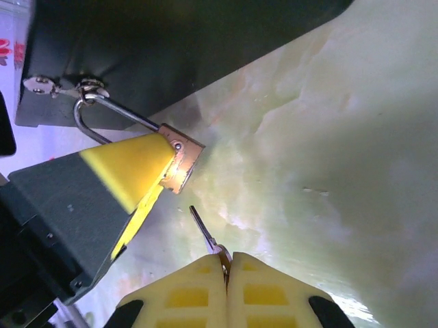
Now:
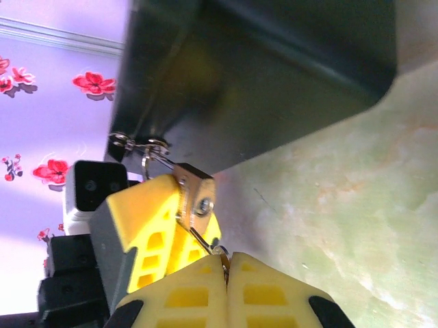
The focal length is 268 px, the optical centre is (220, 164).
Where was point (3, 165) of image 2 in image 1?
out of view
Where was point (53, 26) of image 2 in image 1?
out of view
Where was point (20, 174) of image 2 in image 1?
out of view
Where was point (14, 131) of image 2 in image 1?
out of view
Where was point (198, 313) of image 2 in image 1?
on the gripper
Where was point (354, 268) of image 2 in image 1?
[215, 201]
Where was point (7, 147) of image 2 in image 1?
out of view
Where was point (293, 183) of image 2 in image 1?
hidden
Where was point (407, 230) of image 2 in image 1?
[250, 153]
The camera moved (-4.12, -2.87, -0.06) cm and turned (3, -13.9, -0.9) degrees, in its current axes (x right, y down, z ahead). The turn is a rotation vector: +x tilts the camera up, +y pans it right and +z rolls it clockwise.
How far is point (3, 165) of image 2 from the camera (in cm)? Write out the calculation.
Match in image 1: out of view, so can't triangulate
Depth by eye ≈ 66.0 cm
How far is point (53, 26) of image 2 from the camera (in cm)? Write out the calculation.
Match in image 1: out of view, so can't triangulate
Depth by eye ≈ 72.0 cm
